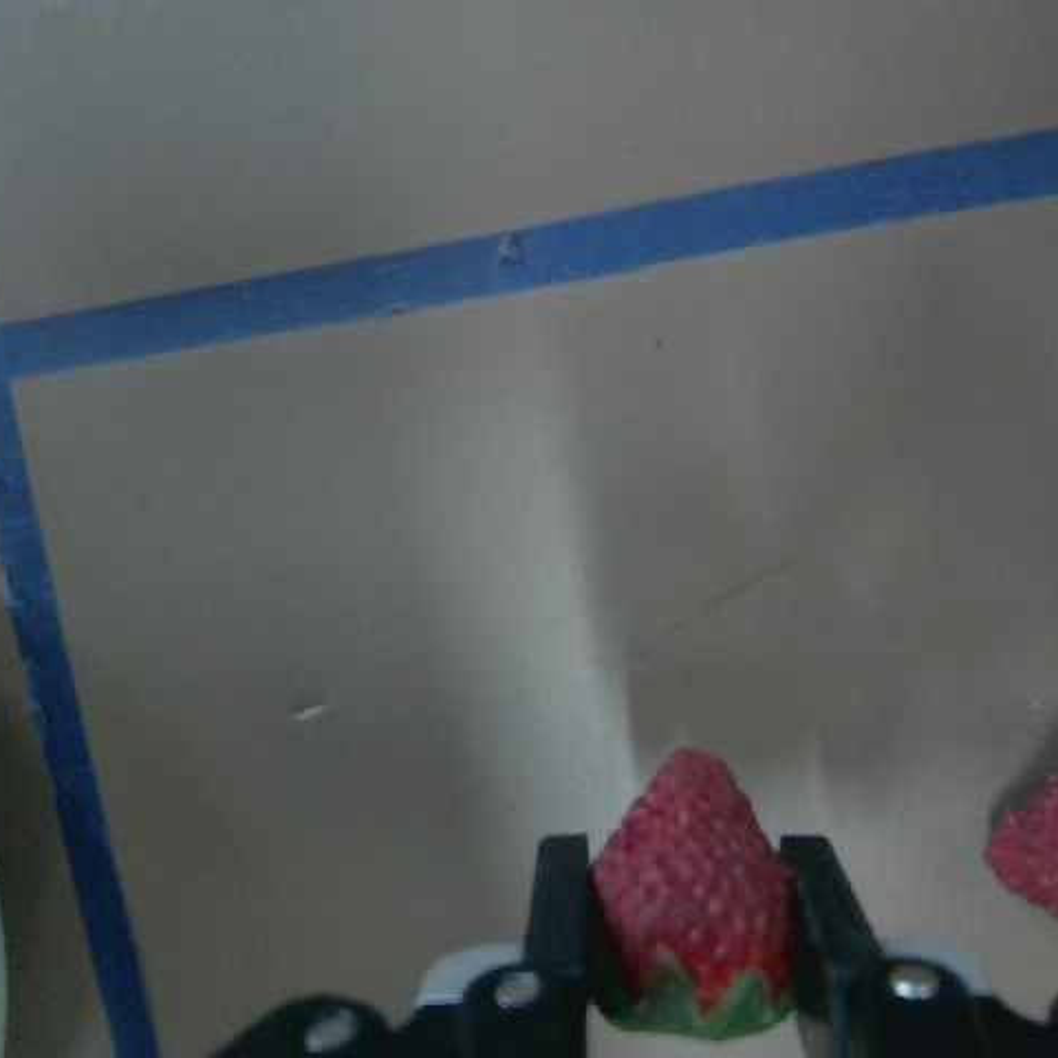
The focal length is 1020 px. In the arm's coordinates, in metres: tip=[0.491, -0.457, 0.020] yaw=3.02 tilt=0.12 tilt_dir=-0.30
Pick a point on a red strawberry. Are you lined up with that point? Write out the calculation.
Red strawberry: pixel (693, 887)
Where the gripper would land: (684, 900)
Offset right in the image ≈ 0.003 m
Offset up in the image ≈ 0.011 m
Image right, in the arm's axes = (cos(yaw), sin(yaw)) = (cos(3.02), sin(3.02)) = (-0.993, 0.121)
Image up, in the arm's axes = (-sin(yaw), cos(yaw)) = (-0.121, -0.993)
Move = offset right × image right + offset up × image up = 0.003 × (-0.993, 0.121) + 0.011 × (-0.121, -0.993) = (-0.004, -0.011) m
Goal = tip + move = (0.491, -0.457) + (-0.004, -0.011) = (0.487, -0.468) m
Length of the move = √((-0.004)² + (-0.011)²) = 0.012 m
Lined up (within 0.02 m)? 0.012 < 0.02, so yes
